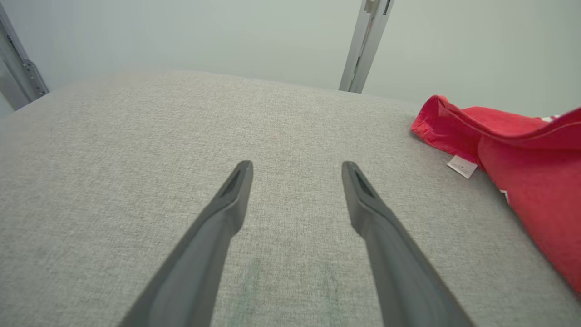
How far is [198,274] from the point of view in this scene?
0.198 ft

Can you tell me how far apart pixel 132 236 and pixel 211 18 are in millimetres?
575

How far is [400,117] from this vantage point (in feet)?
1.08

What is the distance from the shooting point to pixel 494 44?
1.888 ft

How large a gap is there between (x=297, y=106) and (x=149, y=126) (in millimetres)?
183

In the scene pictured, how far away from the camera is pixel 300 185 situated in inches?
7.92

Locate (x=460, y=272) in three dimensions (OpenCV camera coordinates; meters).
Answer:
(0.126, 0.088, 0.160)

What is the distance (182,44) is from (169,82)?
0.34 m

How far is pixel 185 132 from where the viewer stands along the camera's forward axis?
237 mm

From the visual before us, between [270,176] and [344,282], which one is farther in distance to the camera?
[270,176]

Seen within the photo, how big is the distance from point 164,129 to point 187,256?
0.701 feet

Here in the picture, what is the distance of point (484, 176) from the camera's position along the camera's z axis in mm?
243

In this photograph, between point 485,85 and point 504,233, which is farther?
point 485,85

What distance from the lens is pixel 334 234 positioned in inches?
6.72

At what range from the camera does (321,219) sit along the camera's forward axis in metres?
0.18

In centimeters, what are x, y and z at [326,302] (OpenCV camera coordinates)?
(2.2, 9.3, 13.8)

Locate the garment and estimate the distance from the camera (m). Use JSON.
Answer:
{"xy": [522, 155], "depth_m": 0.202}

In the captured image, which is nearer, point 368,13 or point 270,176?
point 270,176
